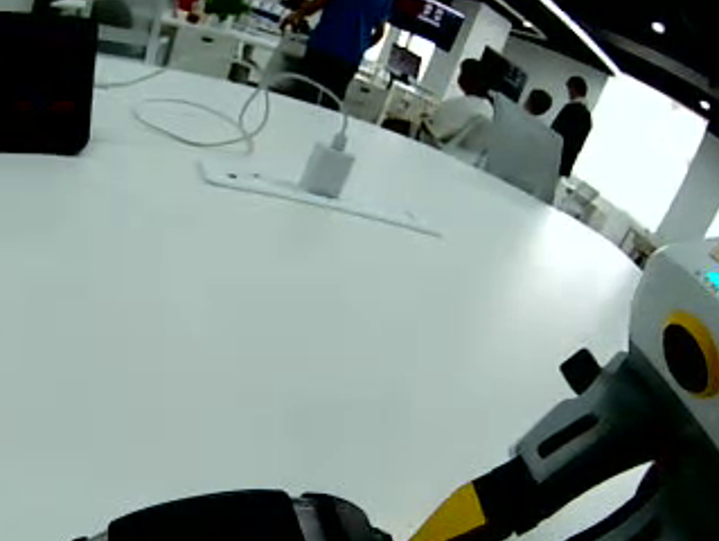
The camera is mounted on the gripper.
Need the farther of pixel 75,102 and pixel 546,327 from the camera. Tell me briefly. Pixel 546,327 is more distant.
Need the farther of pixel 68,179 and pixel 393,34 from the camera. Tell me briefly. Pixel 393,34 is more distant.
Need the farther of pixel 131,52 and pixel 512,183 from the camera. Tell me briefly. Pixel 131,52 is more distant.
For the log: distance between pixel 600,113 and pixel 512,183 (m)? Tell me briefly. Roughly 5.09 m in a straight line.
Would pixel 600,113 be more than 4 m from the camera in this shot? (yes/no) Yes
